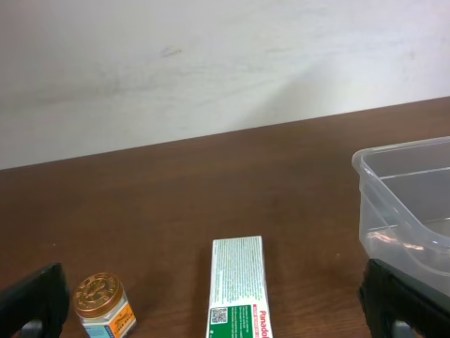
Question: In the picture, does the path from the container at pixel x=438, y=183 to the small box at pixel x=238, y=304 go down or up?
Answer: down

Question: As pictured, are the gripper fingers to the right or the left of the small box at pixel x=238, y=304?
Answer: left

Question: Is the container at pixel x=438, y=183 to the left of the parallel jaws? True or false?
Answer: false

